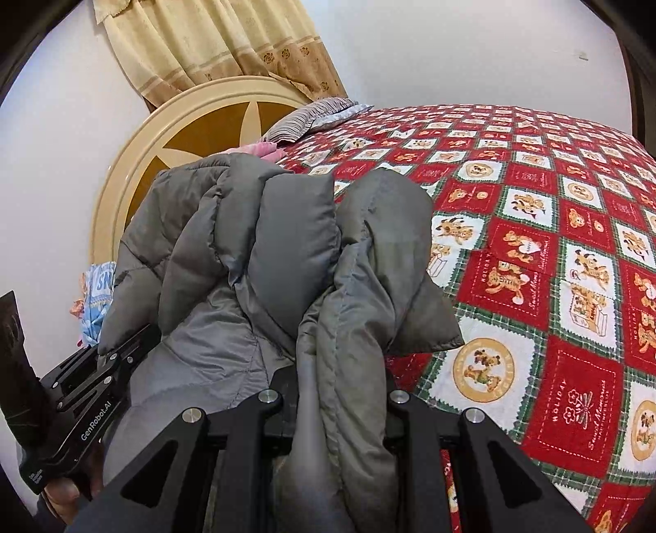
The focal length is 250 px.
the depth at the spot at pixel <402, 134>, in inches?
approx. 25 in

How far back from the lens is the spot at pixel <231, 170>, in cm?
approx. 12 cm

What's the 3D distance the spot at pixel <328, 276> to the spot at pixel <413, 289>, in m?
approx. 0.04 m

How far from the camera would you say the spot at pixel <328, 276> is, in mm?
approx. 105 mm

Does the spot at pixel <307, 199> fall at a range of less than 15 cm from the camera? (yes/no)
yes

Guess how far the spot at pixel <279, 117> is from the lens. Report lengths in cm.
approx. 131 cm

